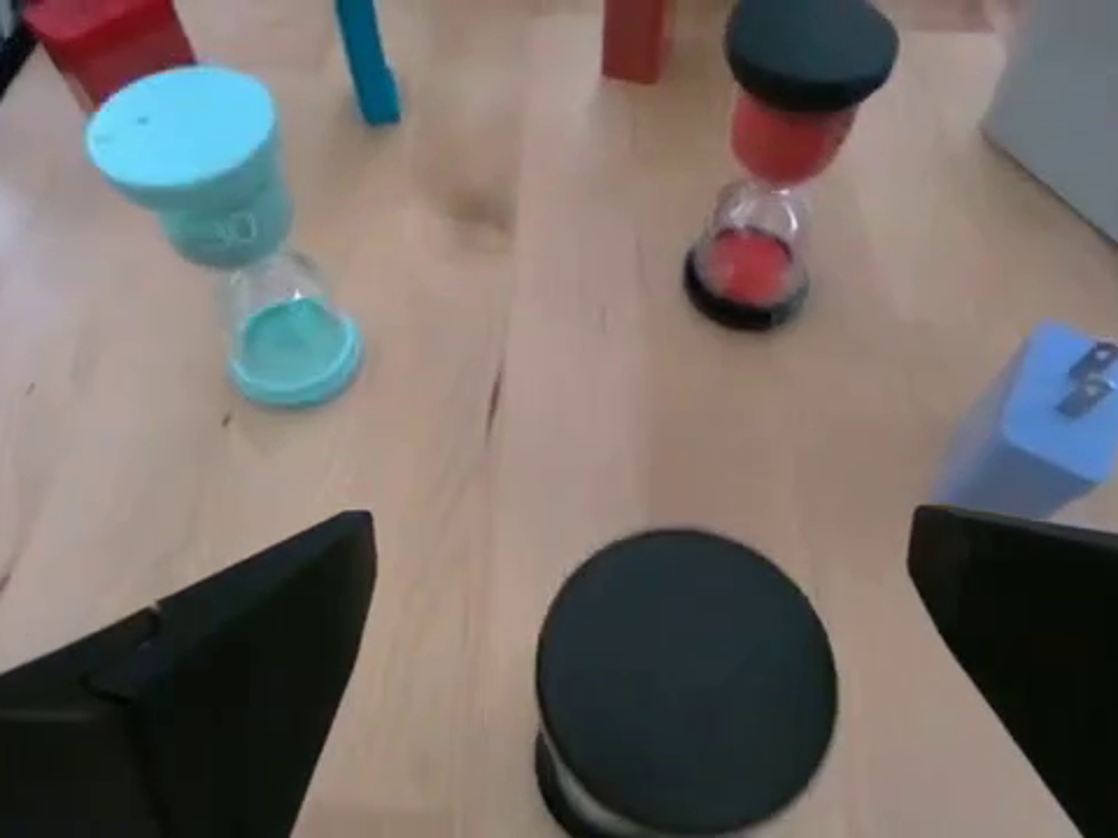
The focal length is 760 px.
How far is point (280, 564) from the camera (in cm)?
8.7
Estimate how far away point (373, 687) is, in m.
0.208
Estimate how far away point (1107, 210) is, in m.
0.299
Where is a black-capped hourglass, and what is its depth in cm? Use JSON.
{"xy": [688, 676], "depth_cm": 11.4}
